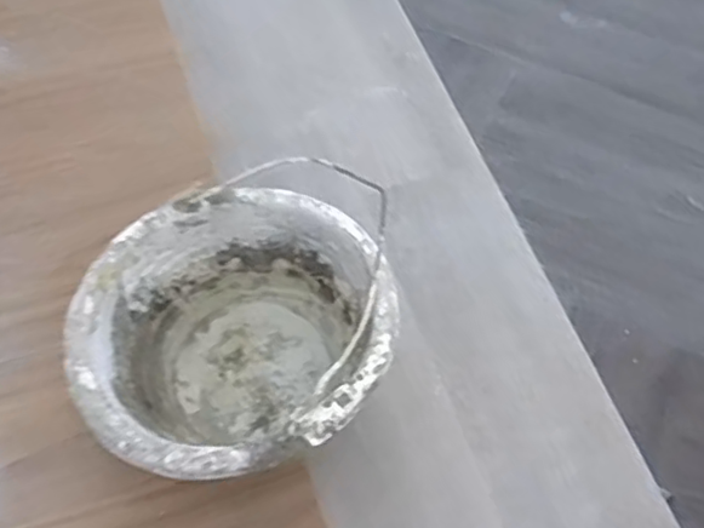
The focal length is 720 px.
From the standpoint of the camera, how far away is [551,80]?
3.089ft

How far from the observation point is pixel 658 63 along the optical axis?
0.960 metres

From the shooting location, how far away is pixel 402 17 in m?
1.003

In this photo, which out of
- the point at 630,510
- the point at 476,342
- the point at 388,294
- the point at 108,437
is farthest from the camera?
the point at 476,342

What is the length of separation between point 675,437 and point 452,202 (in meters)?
0.341

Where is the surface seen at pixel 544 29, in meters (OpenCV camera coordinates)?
(0.263, -0.320, 0.987)

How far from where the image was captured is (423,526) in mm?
659

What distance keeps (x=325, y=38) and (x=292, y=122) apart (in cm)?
15.2

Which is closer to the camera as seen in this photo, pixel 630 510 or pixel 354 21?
pixel 630 510

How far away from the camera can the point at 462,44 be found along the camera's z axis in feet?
3.167

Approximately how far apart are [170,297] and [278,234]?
0.118 meters

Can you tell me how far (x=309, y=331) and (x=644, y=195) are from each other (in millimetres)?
432

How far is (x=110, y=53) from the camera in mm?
958

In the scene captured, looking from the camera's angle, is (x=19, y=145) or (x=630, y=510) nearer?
(x=630, y=510)

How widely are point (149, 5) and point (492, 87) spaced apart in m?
0.481

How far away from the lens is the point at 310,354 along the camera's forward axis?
721 mm

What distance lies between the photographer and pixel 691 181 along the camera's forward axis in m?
0.866

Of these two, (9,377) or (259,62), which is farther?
(259,62)

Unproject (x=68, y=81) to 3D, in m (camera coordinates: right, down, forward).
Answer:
(-0.365, -0.235, 0.938)

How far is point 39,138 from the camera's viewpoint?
89.6 cm

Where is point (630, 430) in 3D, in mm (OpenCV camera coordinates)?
(275, 165, 713)

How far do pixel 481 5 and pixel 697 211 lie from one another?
1.354 ft

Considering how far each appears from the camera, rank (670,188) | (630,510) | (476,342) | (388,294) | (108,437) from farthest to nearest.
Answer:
(670,188)
(476,342)
(630,510)
(388,294)
(108,437)
